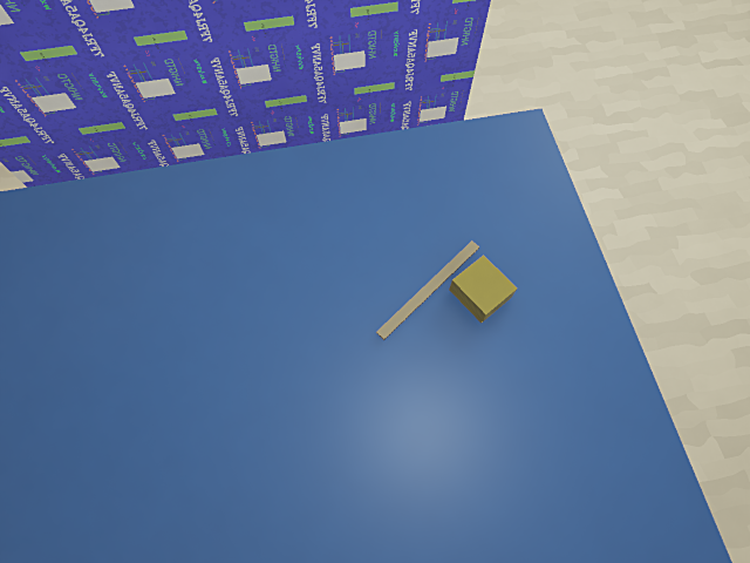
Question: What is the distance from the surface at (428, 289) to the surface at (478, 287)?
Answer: around 0.06 m

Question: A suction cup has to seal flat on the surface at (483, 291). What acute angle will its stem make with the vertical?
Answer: around 0°

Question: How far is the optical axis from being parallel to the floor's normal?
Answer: around 24°

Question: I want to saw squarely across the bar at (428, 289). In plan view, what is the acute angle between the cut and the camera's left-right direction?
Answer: around 45°

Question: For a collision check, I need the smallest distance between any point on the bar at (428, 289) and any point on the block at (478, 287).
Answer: around 0.01 m

